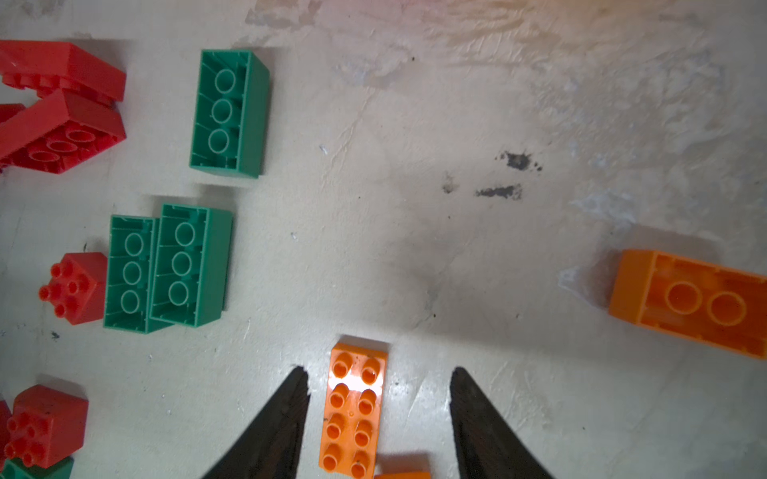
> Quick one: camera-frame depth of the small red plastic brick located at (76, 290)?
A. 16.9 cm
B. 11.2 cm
A. 16.9 cm
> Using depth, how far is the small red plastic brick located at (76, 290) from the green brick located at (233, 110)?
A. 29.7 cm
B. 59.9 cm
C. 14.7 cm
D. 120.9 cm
C. 14.7 cm
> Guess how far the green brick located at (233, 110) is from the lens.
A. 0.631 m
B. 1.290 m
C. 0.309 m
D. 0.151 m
D. 0.151 m
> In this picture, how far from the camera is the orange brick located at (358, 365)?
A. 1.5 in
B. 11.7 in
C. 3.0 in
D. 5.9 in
D. 5.9 in
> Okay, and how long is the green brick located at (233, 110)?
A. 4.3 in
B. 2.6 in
B. 2.6 in
